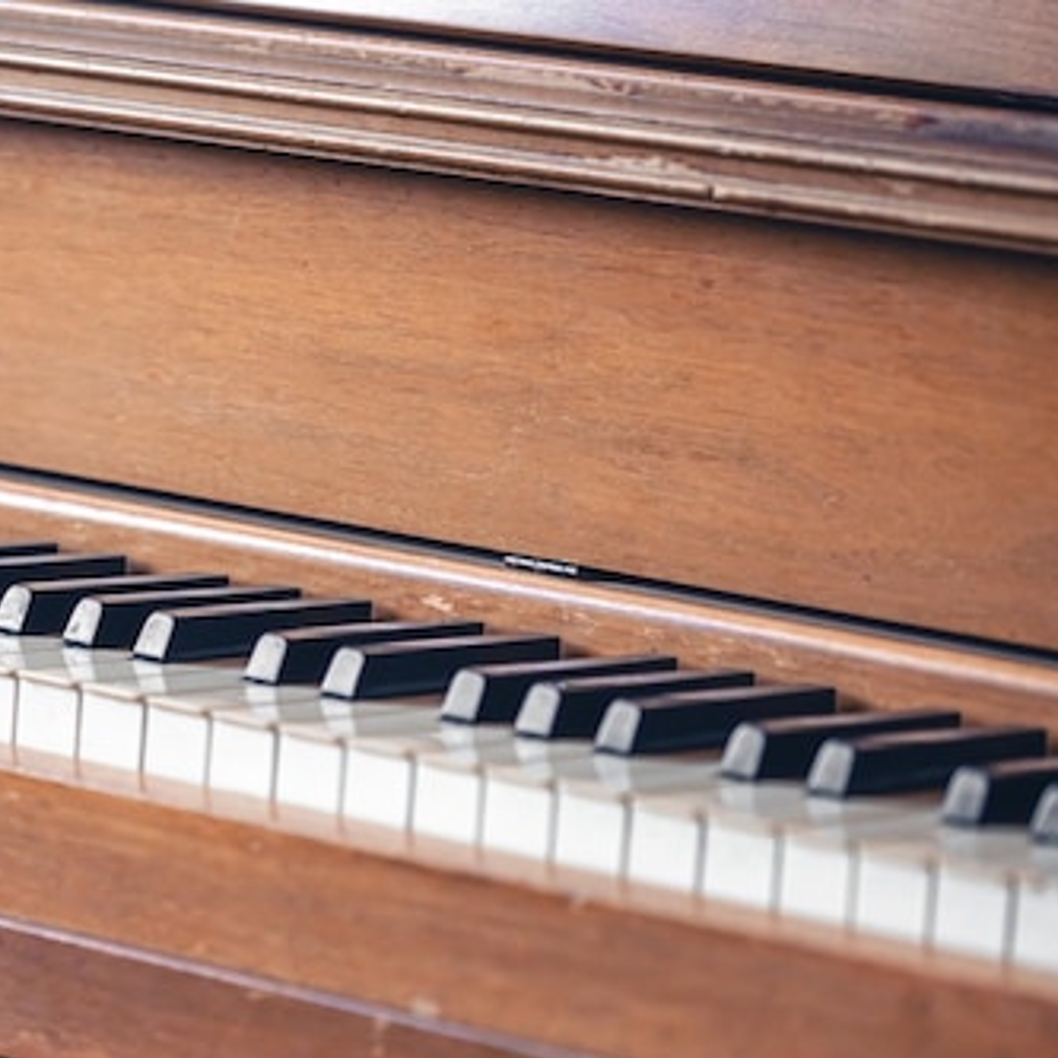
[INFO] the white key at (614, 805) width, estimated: 2.4 centimeters
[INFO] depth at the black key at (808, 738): 116.2 centimeters
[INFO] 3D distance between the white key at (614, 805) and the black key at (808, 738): 8.2 centimeters
